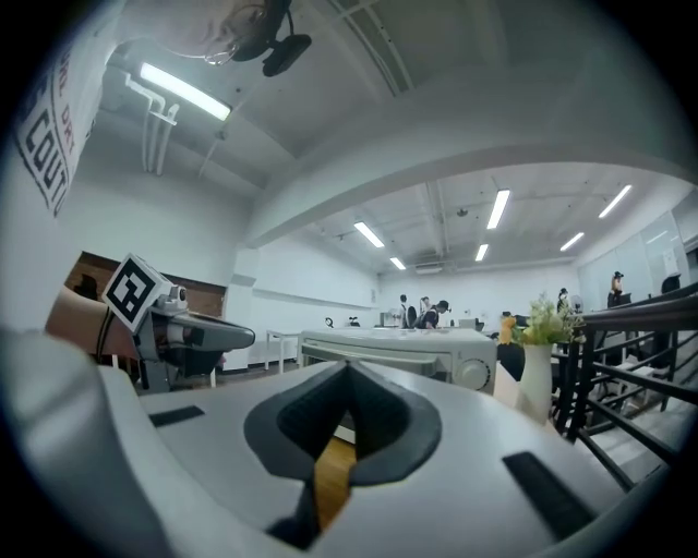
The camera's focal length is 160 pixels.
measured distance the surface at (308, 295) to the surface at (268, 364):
5.5 ft.
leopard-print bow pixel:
No leopard-print bow in this image.
